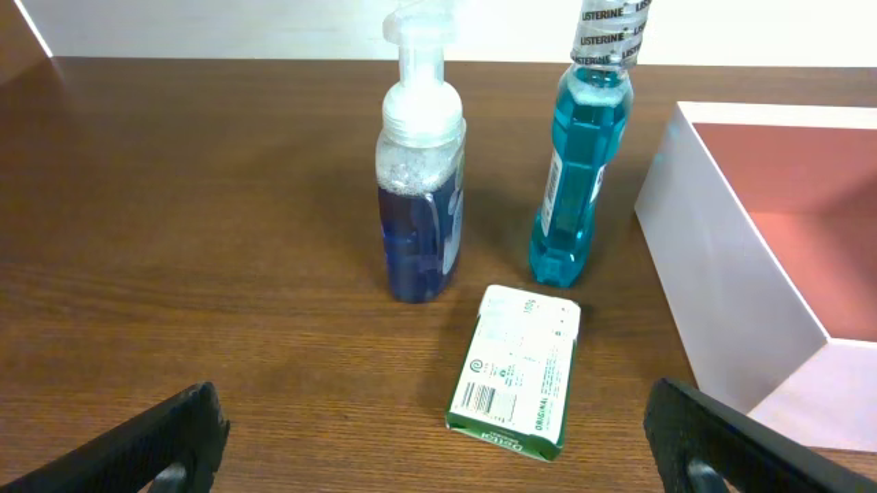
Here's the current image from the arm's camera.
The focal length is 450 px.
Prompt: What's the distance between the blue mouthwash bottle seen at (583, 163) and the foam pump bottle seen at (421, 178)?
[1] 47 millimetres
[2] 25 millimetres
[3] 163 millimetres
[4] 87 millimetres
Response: 4

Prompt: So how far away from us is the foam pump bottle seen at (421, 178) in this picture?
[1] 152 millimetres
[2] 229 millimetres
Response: 2

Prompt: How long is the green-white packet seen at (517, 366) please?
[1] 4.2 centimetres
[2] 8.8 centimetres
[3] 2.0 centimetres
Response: 2

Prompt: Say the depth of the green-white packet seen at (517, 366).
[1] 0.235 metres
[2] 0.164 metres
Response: 1

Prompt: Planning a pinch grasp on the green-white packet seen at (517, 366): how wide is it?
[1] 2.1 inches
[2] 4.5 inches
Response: 1

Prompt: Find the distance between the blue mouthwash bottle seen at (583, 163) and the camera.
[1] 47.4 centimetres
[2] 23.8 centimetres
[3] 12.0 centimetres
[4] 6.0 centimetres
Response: 2

